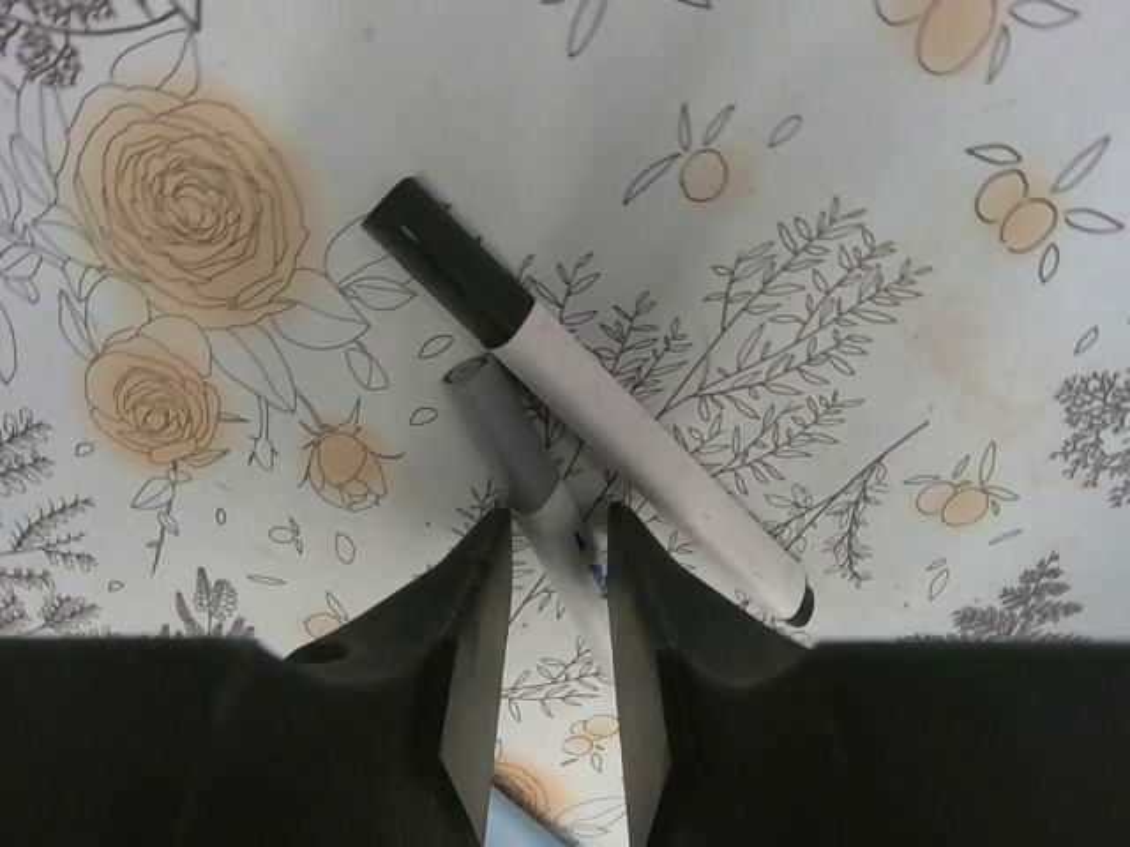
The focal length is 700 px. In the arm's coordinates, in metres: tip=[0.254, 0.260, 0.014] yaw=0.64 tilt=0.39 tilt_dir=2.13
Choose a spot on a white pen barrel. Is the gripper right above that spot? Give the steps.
White pen barrel: pixel (542, 353)
Where the gripper would land: (559, 520)
Gap right in the image ≈ -0.002 m
Gap up in the image ≈ 0.040 m
Image right, in the arm's axes = (cos(yaw), sin(yaw)) = (cos(0.64), sin(0.64)) = (0.802, 0.597)
Image up, in the arm's axes = (-sin(yaw), cos(yaw)) = (-0.597, 0.802)
Move = gap right · image right + gap up · image up = -0.002 · (0.802, 0.597) + 0.040 · (-0.597, 0.802) = (-0.025, 0.031) m
Target = tip + move = (0.254, 0.260) + (-0.025, 0.031) = (0.229, 0.291) m
Length of the move = √((-0.025)² + 0.031²) = 0.040 m
Lined up (within 0.02 m)? 0.040 ≥ 0.02, so no
